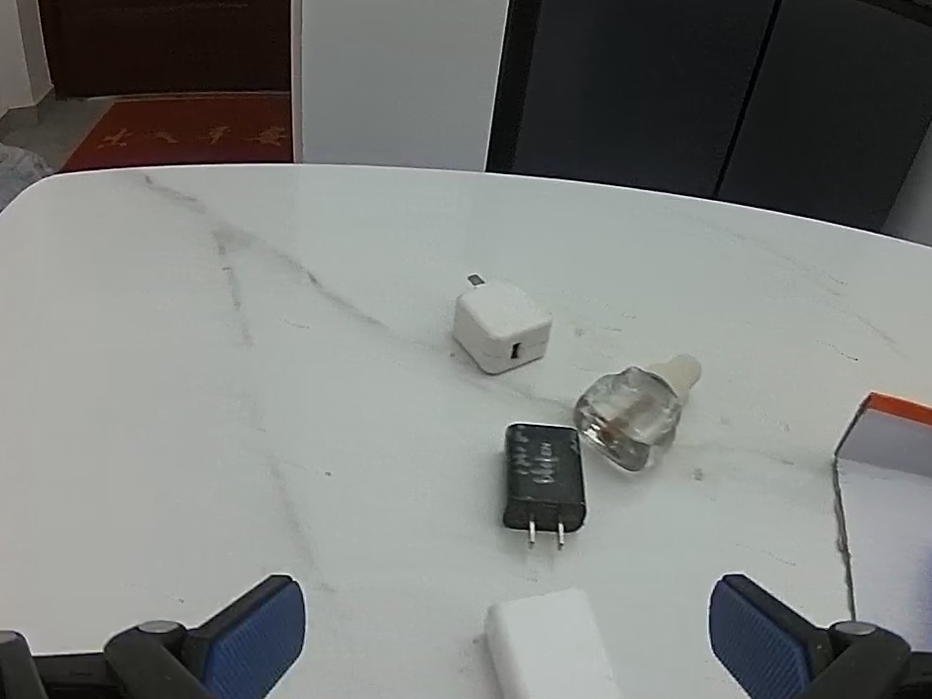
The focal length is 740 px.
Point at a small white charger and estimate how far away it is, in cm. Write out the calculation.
Pixel: (549, 655)
Edge pixels: (502, 693), (609, 663)
Apparent size = sqrt((609 - 502)^2 + (693 - 663)^2) = 111 px
Actual size: about 4.1 cm
Distance = focal length * actual size / apparent size = 740 * 4.1 / 111 = 27.3 cm
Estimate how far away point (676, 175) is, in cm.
134.2
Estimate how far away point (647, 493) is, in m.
0.349
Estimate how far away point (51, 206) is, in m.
0.441
